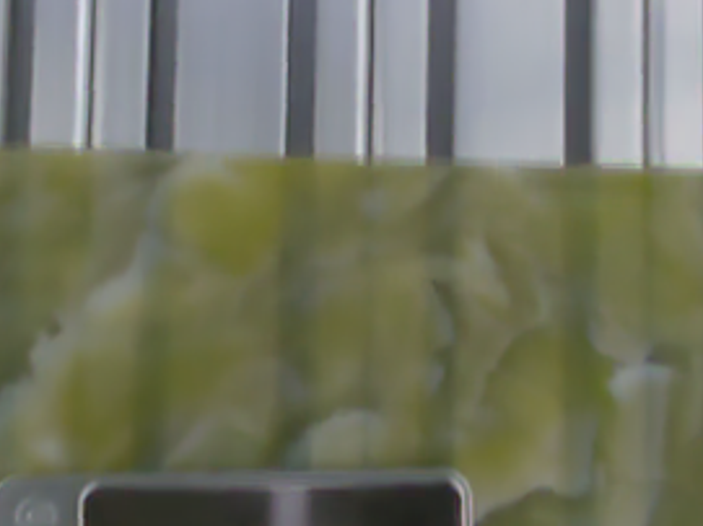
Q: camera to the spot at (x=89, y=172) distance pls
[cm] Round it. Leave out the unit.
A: 33
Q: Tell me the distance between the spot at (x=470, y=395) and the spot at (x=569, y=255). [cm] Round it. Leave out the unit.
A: 5
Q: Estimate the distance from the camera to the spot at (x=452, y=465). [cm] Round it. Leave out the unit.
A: 32
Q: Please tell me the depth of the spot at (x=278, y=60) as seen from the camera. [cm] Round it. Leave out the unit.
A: 34
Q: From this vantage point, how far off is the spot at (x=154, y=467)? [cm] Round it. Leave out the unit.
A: 32
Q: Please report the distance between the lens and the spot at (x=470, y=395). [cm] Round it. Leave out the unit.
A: 33
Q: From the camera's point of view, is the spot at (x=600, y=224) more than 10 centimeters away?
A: yes
